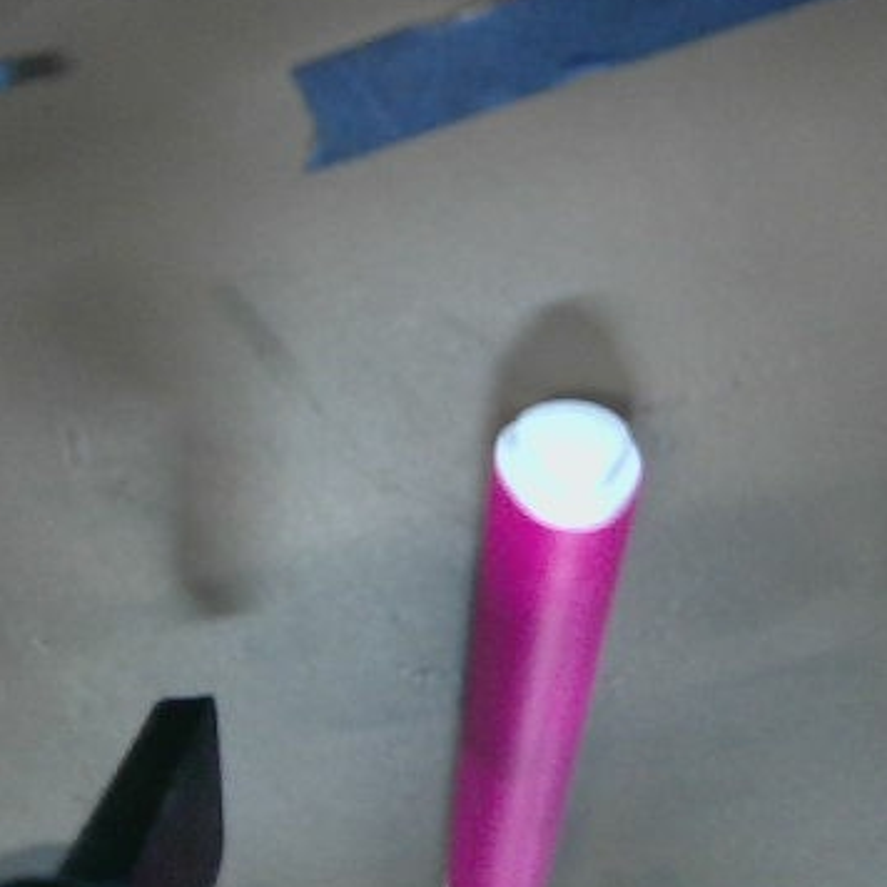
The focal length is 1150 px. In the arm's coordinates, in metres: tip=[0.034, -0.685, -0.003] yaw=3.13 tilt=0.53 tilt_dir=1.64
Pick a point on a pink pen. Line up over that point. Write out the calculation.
Pink pen: at (541, 703)
Spot straight below the gripper: (568, 727)
Gap right in the image: about -0.005 m
Gap up in the image: about 0.022 m
Image right, in the arm's axes = (cos(yaw), sin(yaw)) = (cos(3.13), sin(3.13)) = (-1.000, 0.012)
Image up, in the arm's axes = (-sin(yaw), cos(yaw)) = (-0.012, -1.000)
Move = gap right * image right + gap up * image up = -0.005 * (-1.000, 0.012) + 0.022 * (-0.012, -1.000) = (0.005, -0.022) m
Goal = tip + move = (0.034, -0.685) + (0.005, -0.022) = (0.039, -0.707) m
Length of the move = sqrt(0.005^2 + (-0.022)^2) = 0.023 m
Already lined up (within 0.02 m)? 0.023 >= 0.02, so no
